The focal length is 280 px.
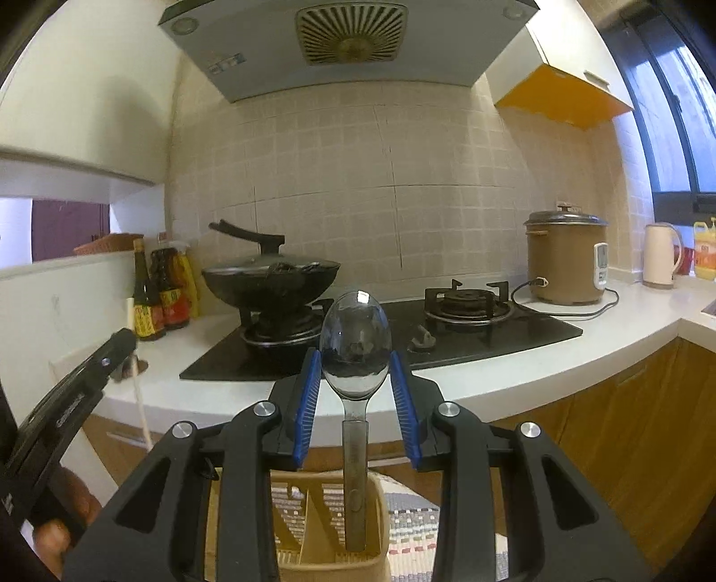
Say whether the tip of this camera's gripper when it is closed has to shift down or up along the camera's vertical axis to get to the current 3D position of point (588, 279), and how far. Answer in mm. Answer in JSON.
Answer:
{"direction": "up", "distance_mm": 70}

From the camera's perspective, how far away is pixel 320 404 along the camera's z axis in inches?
12.51

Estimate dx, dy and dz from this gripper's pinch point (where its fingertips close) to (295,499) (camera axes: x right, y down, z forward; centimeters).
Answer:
(-4.7, 12.1, 3.2)

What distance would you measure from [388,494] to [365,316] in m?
0.280

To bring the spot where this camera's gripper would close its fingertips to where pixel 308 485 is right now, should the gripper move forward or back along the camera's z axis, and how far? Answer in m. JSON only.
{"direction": "forward", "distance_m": 0.029}

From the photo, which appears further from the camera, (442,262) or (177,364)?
(442,262)

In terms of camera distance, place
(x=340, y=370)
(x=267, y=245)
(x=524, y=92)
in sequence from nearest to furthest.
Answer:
(x=340, y=370) → (x=267, y=245) → (x=524, y=92)

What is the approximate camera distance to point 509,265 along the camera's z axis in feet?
2.868

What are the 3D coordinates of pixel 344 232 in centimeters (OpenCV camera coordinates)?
(-3.7, -18.5, 84.8)

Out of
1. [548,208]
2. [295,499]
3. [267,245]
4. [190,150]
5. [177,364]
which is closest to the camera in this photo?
[295,499]

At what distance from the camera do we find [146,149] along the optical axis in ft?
2.102

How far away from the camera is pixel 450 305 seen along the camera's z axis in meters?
0.589

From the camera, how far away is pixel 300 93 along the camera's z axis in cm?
75.7

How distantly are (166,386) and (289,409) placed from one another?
414 mm

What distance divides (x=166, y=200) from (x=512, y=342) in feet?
3.643

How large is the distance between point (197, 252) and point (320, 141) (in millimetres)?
565

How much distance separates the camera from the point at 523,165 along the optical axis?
0.811 metres

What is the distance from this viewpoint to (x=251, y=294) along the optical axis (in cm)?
48.4

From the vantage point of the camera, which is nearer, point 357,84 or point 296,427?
point 296,427

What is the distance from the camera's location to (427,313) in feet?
2.006

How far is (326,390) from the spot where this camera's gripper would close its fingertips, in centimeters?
24.2

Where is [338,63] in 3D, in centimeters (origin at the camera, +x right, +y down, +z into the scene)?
(-5.6, -74.1, 66.5)

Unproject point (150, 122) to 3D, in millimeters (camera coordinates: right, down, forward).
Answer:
(-723, -592, 620)

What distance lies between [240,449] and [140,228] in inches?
43.30

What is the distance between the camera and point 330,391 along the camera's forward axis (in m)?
0.345

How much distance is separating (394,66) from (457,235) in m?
0.627
